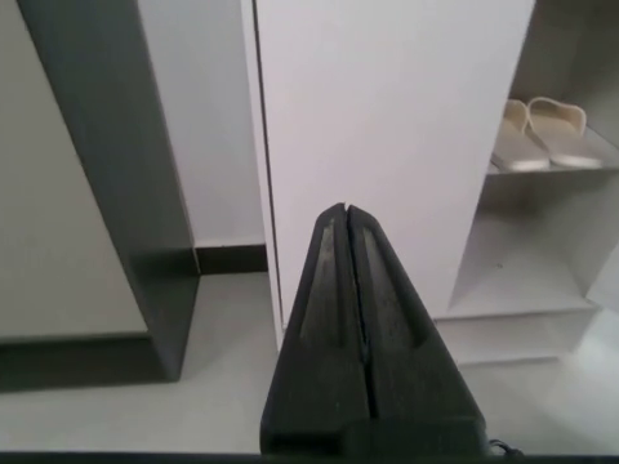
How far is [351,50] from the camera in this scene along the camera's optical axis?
1.387 ft

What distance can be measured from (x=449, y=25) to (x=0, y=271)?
61.6 cm

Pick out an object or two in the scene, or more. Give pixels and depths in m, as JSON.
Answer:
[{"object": "cream slippers", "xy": [551, 129], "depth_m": 0.626}, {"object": "closed door", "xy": [391, 116], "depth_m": 0.468}]

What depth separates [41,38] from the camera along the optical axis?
392mm

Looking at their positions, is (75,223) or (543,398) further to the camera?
(543,398)

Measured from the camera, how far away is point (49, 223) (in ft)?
1.68

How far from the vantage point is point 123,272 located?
22.28 inches

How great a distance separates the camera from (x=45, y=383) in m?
0.71

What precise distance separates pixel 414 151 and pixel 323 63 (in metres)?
0.15

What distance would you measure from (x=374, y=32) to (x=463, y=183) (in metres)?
0.21

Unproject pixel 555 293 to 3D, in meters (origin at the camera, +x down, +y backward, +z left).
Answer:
(0.102, -0.687, -0.406)

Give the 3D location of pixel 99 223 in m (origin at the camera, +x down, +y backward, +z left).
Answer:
(-0.010, -0.516, 0.258)

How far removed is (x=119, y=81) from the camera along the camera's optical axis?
558 mm

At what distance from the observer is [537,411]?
693mm

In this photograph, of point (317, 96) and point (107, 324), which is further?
point (107, 324)

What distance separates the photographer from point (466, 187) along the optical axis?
52.3cm

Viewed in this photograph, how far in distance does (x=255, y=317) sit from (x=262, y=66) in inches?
20.70

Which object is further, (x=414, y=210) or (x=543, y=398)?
(x=543, y=398)
